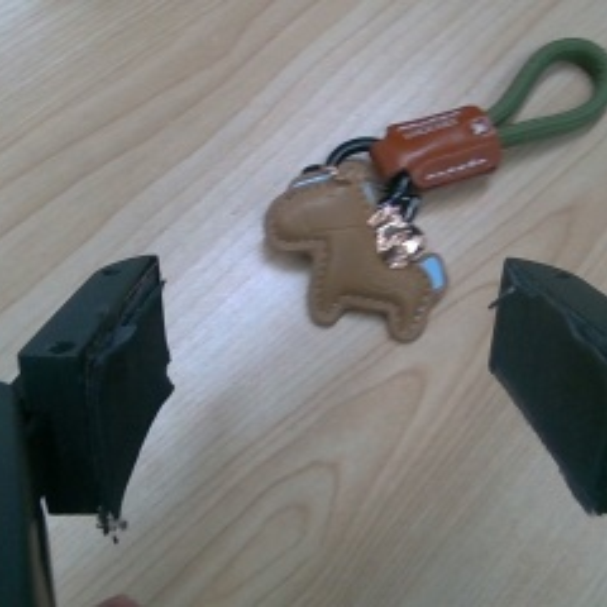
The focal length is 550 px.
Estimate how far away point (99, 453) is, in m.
0.076
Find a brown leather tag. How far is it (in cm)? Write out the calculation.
Position in the image: (443, 145)
Opposite edges: (376, 165), (496, 134)
Apparent size = √((496 − 376)² + (165 − 134)²) = 124 px
Physical size ≈ 3.9 cm
Depth = focal length × physical size / apparent size = 550 × 3.9 / 124 = 17.3 cm
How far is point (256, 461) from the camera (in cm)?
15.0
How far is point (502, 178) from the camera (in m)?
0.186
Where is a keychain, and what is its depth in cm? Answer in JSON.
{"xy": [337, 218], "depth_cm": 16.1}
